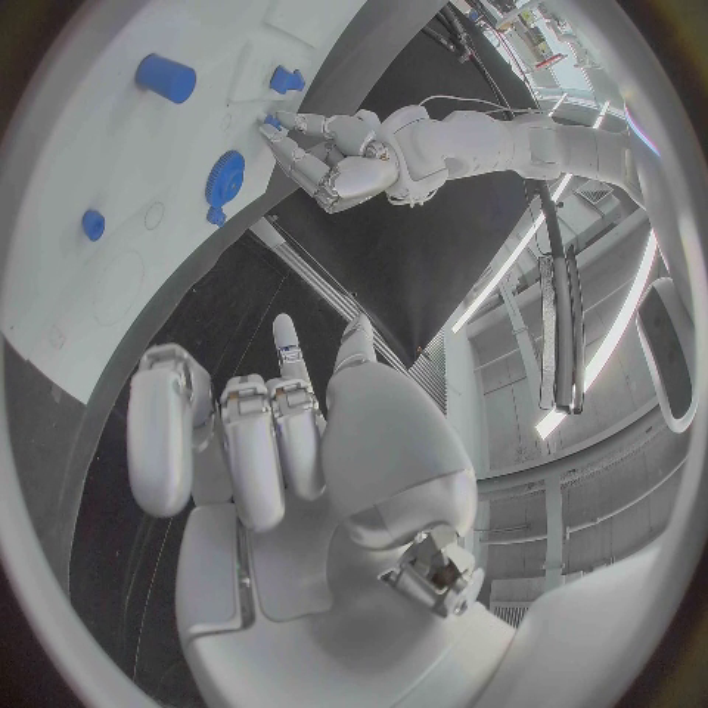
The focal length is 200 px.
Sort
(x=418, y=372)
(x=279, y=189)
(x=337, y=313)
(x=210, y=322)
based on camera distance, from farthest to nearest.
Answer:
1. (x=418, y=372)
2. (x=337, y=313)
3. (x=210, y=322)
4. (x=279, y=189)

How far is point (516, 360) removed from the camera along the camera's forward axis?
2.091 meters

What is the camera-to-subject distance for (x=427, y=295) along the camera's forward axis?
1.025 metres

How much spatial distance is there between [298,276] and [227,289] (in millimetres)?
339

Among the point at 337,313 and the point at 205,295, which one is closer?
the point at 205,295

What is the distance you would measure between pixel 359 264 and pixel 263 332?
523mm

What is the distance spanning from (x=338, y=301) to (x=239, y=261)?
1.703ft

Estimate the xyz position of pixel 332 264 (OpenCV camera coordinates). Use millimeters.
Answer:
(-69, -351, 946)

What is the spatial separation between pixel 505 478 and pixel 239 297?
217.3cm

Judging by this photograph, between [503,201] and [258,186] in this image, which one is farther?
[503,201]

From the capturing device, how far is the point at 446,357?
1.899 m

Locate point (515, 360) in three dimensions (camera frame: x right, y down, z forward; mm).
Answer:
(2284, 81, 2110)

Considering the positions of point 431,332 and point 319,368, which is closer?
point 319,368

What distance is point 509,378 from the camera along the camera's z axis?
2.115 m

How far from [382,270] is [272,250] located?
1.791ft

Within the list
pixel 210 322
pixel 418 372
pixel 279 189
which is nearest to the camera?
pixel 279 189

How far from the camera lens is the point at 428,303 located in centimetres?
104.9

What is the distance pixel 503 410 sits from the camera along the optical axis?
2.036 m

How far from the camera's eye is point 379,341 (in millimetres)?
1152

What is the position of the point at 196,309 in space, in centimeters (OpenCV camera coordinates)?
(-57.7, -13.7, 63.1)

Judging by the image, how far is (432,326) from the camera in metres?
1.128

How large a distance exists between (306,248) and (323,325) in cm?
31.4

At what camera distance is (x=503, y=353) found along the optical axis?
229.3cm
